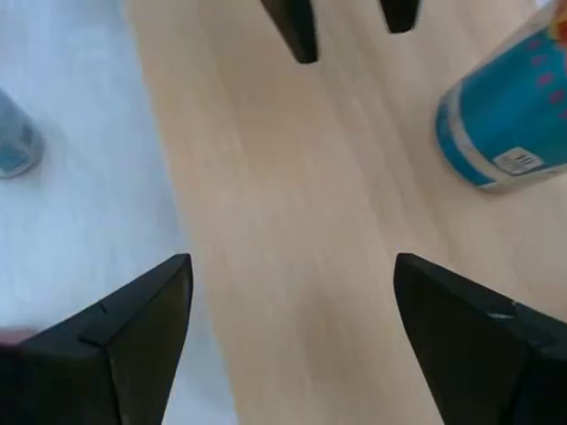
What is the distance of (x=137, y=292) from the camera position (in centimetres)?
7.7

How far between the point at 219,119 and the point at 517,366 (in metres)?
0.12

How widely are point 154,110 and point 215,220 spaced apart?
1.97 inches

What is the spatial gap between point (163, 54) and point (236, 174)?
59 millimetres

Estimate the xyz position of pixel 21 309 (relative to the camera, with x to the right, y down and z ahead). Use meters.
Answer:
(-0.181, 0.068, 0.252)

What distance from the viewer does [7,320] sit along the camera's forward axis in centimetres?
24.9

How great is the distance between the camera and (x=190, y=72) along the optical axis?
15.4 cm

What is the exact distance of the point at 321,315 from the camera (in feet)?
0.47

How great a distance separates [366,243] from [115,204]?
204 millimetres

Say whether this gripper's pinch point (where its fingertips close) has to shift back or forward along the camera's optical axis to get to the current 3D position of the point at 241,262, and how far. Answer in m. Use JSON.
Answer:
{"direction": "forward", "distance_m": 0.033}

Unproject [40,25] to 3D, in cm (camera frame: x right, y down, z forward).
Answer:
(-19.9, -15.4, 29.9)

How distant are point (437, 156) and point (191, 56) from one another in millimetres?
113

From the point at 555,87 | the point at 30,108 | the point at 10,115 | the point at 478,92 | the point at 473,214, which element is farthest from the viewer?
the point at 30,108

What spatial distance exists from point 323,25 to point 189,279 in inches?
5.25

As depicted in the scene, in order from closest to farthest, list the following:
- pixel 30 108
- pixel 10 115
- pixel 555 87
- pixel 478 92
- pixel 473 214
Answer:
pixel 555 87 → pixel 478 92 → pixel 473 214 → pixel 10 115 → pixel 30 108

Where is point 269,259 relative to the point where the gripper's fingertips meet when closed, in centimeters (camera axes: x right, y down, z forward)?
(-0.9, -0.1, 3.5)

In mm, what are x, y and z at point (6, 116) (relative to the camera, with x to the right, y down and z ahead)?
(-171, -60, 224)

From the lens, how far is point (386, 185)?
162 mm

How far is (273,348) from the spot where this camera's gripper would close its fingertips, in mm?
43

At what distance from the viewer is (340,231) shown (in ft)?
0.50

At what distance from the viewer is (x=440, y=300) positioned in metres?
0.09

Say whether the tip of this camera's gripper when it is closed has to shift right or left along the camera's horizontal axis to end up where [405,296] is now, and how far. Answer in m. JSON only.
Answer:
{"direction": "right", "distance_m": 0.029}

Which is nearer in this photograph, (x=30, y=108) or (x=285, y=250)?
(x=285, y=250)

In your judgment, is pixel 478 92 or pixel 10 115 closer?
pixel 478 92

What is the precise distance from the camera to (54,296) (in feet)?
0.85

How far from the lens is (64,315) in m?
0.26

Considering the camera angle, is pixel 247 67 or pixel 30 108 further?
pixel 30 108
